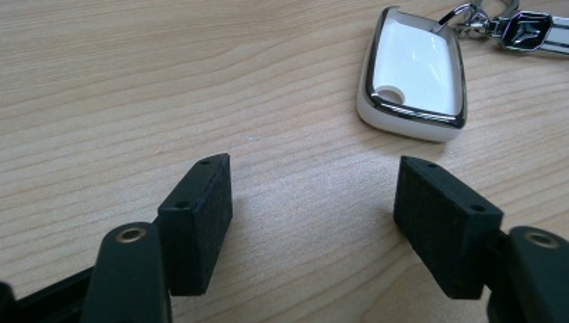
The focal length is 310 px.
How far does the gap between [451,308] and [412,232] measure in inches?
1.34

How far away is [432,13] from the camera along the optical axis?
0.728 ft

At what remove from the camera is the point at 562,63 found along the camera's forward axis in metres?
0.208

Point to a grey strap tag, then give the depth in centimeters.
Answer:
(541, 33), 20.2 centimeters

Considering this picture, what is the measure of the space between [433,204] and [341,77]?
0.116 meters

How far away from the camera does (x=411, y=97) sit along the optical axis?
0.155m

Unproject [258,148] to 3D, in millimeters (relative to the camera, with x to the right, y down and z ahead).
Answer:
(-13, -7, 154)

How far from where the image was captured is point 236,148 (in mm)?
153

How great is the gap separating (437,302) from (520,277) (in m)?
0.057

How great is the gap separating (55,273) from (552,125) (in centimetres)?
26.6

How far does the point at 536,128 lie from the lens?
0.179 m

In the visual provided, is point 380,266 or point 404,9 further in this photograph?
point 404,9

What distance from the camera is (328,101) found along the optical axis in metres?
0.173

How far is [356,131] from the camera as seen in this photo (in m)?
0.166

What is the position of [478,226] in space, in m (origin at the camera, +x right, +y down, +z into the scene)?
(0.045, 0.015, 0.071)

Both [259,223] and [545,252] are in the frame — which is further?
[259,223]

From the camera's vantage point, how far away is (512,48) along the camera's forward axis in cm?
20.5

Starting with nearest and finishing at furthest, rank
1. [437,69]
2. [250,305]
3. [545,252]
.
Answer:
[545,252]
[250,305]
[437,69]
